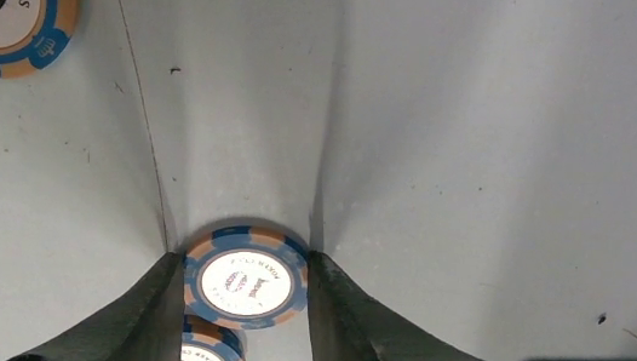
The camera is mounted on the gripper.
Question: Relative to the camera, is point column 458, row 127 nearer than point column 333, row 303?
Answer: No.

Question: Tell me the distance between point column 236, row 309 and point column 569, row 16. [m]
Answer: 0.113

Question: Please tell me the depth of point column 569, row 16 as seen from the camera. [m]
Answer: 0.117

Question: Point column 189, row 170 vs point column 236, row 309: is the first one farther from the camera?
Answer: No.

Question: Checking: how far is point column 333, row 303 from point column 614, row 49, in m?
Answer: 0.082

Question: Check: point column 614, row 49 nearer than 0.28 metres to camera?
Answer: Yes.

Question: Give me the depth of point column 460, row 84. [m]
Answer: 0.123

